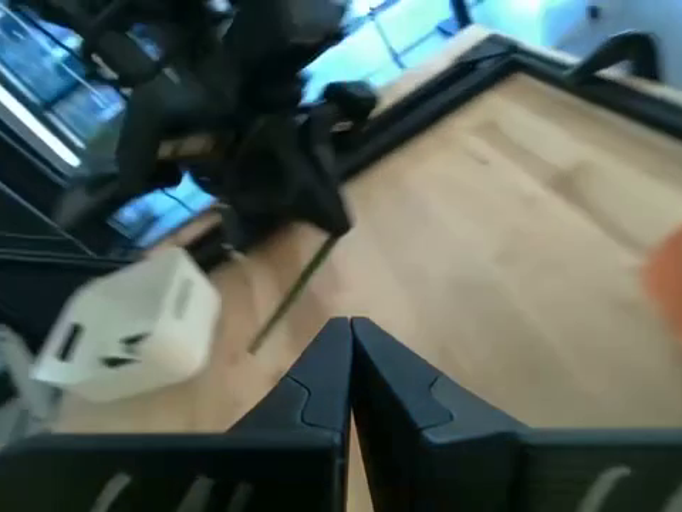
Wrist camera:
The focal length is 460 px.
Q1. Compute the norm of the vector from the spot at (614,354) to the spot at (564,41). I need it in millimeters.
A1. 2227 millimeters

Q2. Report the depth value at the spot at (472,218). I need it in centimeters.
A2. 44.6 centimeters

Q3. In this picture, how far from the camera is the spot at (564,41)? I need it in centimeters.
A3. 211.1 centimeters

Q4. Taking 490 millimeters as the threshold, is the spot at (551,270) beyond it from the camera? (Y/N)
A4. N

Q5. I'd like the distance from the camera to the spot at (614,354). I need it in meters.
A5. 0.307 meters

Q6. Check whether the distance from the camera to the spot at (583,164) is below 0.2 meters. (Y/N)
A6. N

